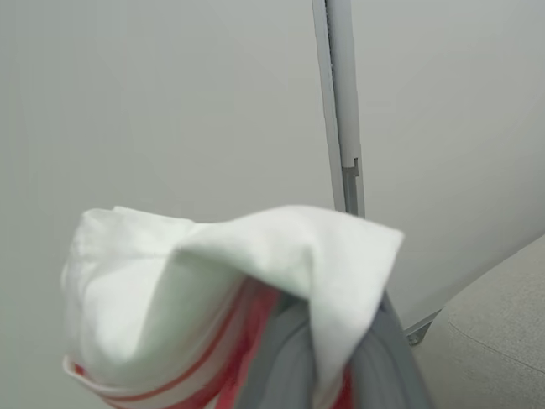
Of the pair the spot at [346, 355] and the spot at [474, 379], the one farther out is the spot at [474, 379].
Of the pair the spot at [12, 366] and the spot at [234, 56], the one farther out is the spot at [234, 56].
Of the pair the spot at [480, 317] and the spot at [311, 222], the one farther out is the spot at [480, 317].
